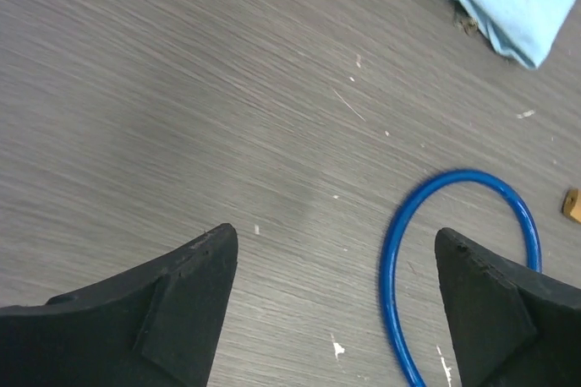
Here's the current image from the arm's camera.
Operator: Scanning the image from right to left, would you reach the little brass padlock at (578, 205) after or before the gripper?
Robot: Before.
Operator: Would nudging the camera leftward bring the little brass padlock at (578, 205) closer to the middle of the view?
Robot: No.
